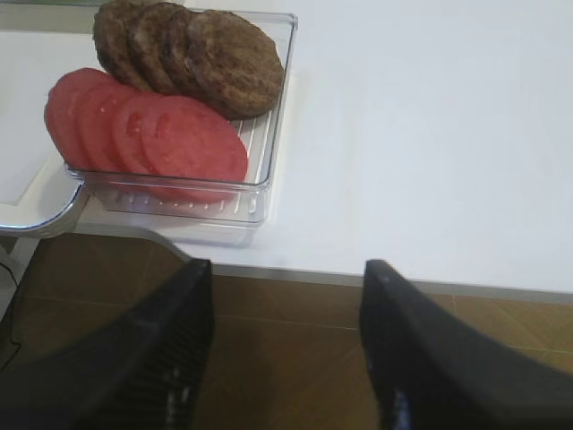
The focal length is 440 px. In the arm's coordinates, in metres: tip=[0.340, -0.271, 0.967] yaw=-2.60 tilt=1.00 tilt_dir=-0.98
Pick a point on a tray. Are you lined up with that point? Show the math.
Tray: at (120, 192)
Going straight down, the gripper lands at: (303, 403)
Error right in the image ~ -0.122 m
Error up in the image ~ 0.128 m
Image right, in the arm's axes = (cos(yaw), sin(yaw)) = (cos(-2.60), sin(-2.60)) = (-0.857, -0.516)
Image up, in the arm's axes = (-sin(yaw), cos(yaw)) = (0.516, -0.857)
Move = error right * image right + error up * image up = -0.122 * (-0.857, -0.516) + 0.128 * (0.516, -0.857) = (0.171, -0.047) m
Goal = tip + move = (0.340, -0.271) + (0.171, -0.047) = (0.511, -0.318) m
Length of the move = sqrt(0.171**2 + (-0.047)**2) = 0.177 m
Lined up (within 0.02 m)? 0.177 >= 0.02, so no
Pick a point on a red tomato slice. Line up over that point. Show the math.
Red tomato slice: at (60, 109)
Going straight down, the gripper lands at: (303, 403)
Error right in the image ~ -0.148 m
Error up in the image ~ 0.156 m
Image right, in the arm's axes = (cos(yaw), sin(yaw)) = (cos(-2.60), sin(-2.60)) = (-0.857, -0.516)
Image up, in the arm's axes = (-sin(yaw), cos(yaw)) = (0.516, -0.857)
Move = error right * image right + error up * image up = -0.148 * (-0.857, -0.516) + 0.156 * (0.516, -0.857) = (0.207, -0.057) m
Goal = tip + move = (0.340, -0.271) + (0.207, -0.057) = (0.547, -0.328) m
Length of the move = sqrt(0.207**2 + (-0.057)**2) = 0.215 m
Lined up to begin with (within 0.02 m)? 0.215 >= 0.02, so no
